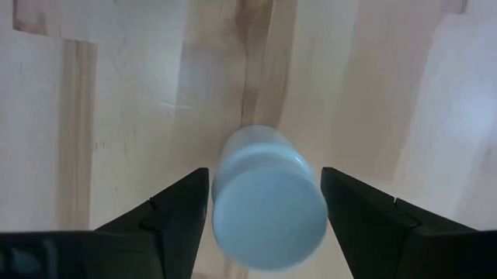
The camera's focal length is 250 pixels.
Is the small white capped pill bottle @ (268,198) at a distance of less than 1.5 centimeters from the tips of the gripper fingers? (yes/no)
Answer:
no
